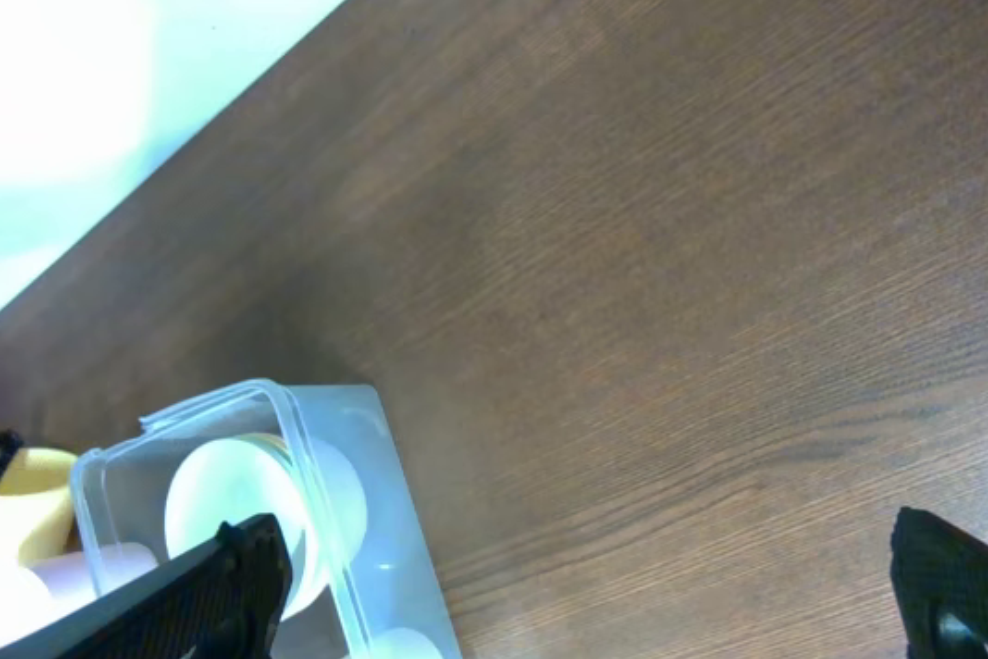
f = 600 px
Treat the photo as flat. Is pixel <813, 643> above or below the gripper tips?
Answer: Below.
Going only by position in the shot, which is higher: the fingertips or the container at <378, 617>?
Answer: The fingertips.
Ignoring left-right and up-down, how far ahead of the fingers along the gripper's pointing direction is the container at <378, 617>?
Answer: 16.3 centimetres.
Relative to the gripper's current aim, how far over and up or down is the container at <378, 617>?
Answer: 11.1 centimetres to the left and 21.4 centimetres down.
